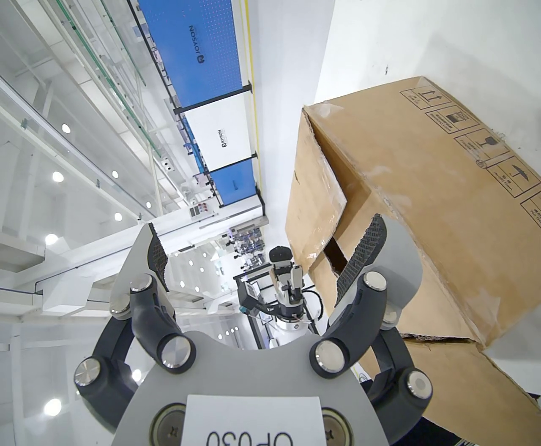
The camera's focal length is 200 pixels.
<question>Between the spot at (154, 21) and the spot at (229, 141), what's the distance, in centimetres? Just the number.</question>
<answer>190.7</answer>
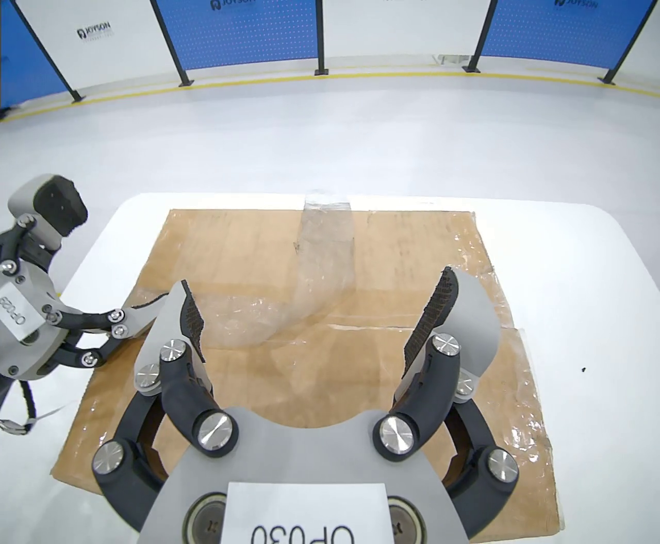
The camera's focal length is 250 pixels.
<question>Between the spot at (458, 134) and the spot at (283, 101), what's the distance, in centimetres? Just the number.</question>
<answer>146.7</answer>
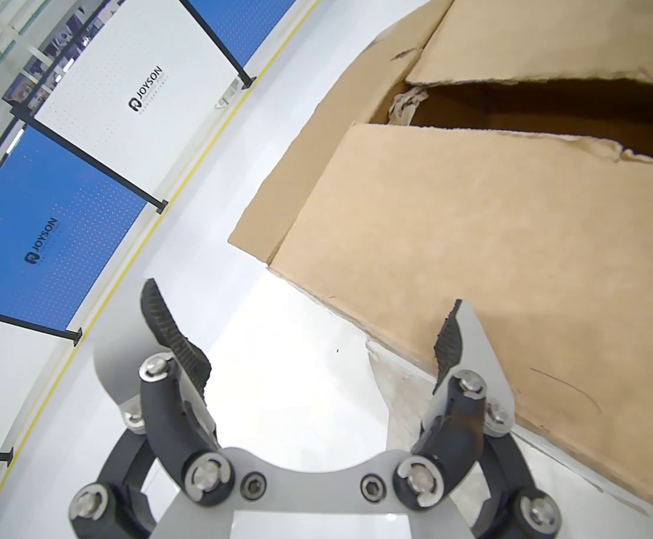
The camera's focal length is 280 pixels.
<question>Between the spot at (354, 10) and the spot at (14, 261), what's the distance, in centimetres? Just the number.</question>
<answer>331.9</answer>
